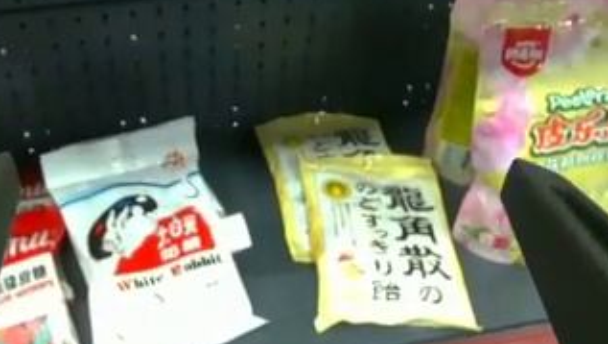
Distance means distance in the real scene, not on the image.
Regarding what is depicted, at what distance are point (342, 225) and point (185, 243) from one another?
141 mm

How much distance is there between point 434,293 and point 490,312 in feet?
0.174

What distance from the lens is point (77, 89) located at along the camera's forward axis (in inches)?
23.35

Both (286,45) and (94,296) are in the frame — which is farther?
(286,45)

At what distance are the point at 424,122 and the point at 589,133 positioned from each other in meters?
0.217

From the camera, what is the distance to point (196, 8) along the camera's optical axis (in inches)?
22.79

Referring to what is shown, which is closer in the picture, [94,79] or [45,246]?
[45,246]

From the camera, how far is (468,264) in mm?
585

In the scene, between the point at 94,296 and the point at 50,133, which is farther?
the point at 50,133

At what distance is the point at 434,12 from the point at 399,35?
0.039 meters

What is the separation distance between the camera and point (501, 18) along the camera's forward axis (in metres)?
0.562

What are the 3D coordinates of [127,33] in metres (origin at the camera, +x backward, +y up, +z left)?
(-0.573, 0.127, 0.164)

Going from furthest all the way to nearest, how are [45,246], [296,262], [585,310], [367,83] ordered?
[367,83] > [296,262] > [45,246] > [585,310]

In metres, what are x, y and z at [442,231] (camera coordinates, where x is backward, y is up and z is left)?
(-0.580, -0.054, -0.120)

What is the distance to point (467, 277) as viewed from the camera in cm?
57.4

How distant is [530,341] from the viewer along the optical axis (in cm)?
54.8

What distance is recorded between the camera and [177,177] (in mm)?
557

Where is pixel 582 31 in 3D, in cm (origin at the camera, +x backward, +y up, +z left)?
(-51.4, 10.5, -20.7)

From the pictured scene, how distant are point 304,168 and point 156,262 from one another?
18.0 centimetres

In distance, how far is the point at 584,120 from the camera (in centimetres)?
52.4

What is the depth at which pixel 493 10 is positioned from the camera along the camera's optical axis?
557mm

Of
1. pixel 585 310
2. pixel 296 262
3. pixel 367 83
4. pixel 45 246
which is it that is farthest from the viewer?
pixel 367 83

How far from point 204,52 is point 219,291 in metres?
0.239
